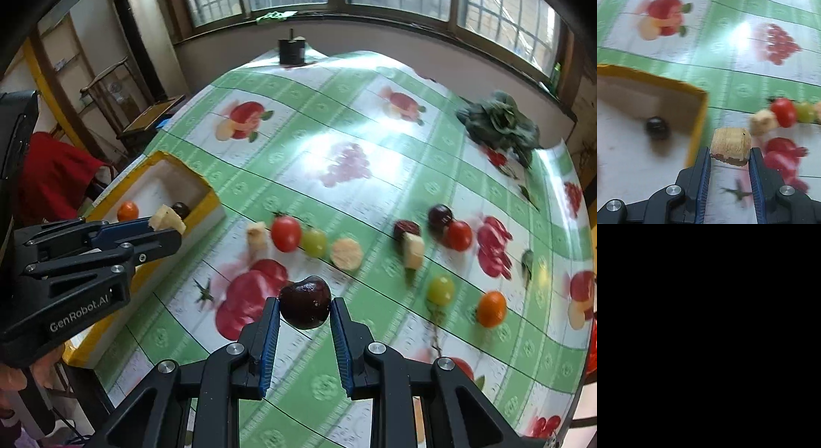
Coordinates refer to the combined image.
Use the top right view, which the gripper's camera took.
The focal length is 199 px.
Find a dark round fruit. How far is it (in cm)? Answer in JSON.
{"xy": [658, 128], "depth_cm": 19.3}
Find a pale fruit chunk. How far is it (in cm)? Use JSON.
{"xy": [731, 149], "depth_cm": 11.3}
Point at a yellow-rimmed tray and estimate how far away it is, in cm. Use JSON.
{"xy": [700, 115], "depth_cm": 18.3}
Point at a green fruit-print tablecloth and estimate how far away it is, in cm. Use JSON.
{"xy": [731, 57], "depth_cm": 27.2}
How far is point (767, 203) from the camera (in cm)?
7.2
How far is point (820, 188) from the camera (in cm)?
19.4
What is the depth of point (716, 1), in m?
0.310
